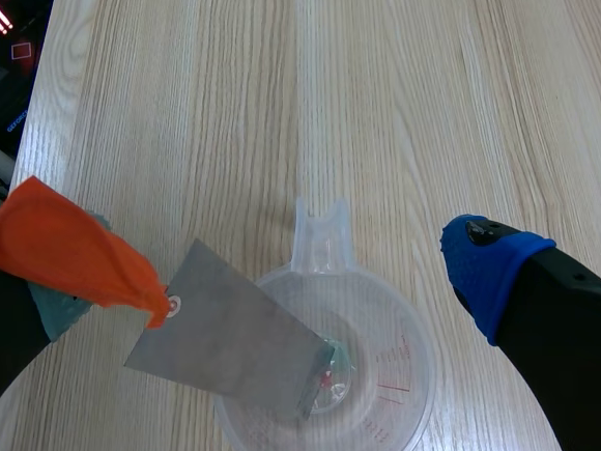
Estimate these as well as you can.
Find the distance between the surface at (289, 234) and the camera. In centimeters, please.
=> 28.4cm
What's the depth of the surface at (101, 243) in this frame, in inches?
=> 3.4in
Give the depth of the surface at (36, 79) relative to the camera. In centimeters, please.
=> 31.7cm
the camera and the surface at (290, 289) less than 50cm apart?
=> Yes
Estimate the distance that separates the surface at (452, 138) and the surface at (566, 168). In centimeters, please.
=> 9.2cm
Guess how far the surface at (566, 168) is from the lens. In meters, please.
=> 0.305m
